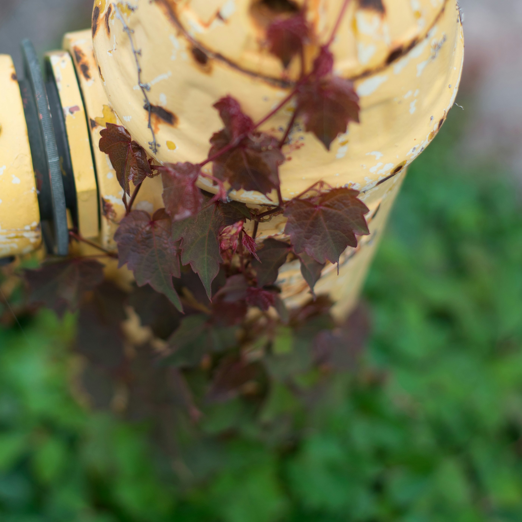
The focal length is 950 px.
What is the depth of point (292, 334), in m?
0.643
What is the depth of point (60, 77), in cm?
56.9
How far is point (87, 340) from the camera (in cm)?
67.1
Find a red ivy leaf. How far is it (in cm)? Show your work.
Location: (326, 100)
Endpoints: (321, 50), (329, 147)
Size in the image = sqrt((329 - 321)^2 + (147 - 50)^2) = 97 px
Physical size: about 4.5 cm
Depth = focal length * physical size / size in the image = 950 * 4.5 / 97 = 44.1 cm
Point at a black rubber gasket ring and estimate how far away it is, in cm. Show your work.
Location: (48, 146)
Endpoints: (26, 38), (65, 254)
Size in the image = sqrt((65 - 26)^2 + (254 - 38)^2) = 219 px
Physical size: about 12.9 cm
Depth = focal length * physical size / size in the image = 950 * 12.9 / 219 = 56.0 cm
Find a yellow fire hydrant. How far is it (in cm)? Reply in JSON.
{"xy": [215, 53], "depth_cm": 45.0}
